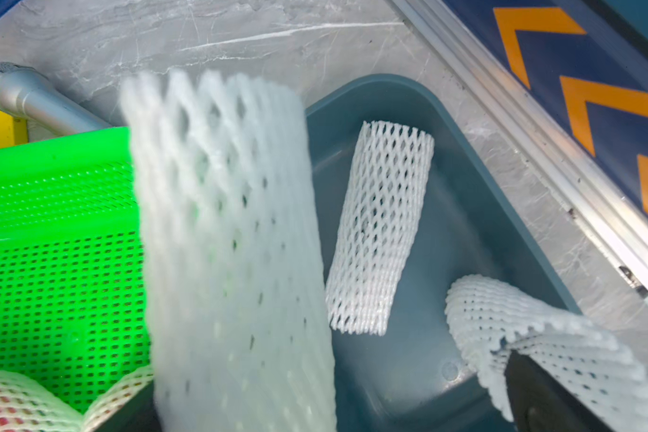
Query: what depth is the green basket at (27, 250) at
(Unit: meters)
Result: The camera is separated from the green basket at (27, 250) by 0.314 m.
Query: Say whether the arm needs to shift left or right to align with the green basket at (27, 250).
Result: The green basket at (27, 250) is positioned to the gripper's left.
